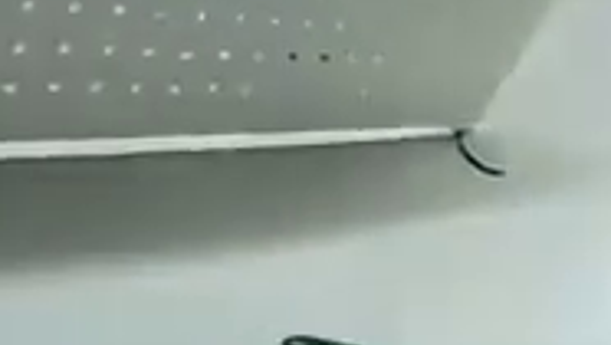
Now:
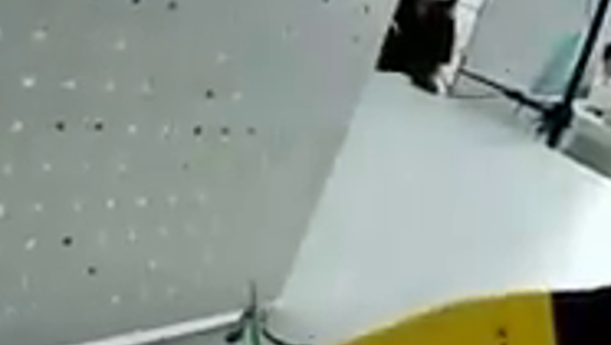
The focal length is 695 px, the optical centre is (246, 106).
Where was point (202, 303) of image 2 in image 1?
[401, 115]
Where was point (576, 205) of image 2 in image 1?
out of view
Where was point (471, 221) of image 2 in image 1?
out of view
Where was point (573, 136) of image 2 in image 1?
out of view
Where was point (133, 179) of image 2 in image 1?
out of view
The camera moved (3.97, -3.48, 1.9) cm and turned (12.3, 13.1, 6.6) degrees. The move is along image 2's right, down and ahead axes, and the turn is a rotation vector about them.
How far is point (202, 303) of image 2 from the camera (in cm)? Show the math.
Match in image 1: (401, 115)
Lens distortion: too large to triangulate
Depth by eye ≈ 53.5 cm
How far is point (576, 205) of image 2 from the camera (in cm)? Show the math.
Match in image 1: out of view, so can't triangulate
Depth by eye ≈ 134.4 cm
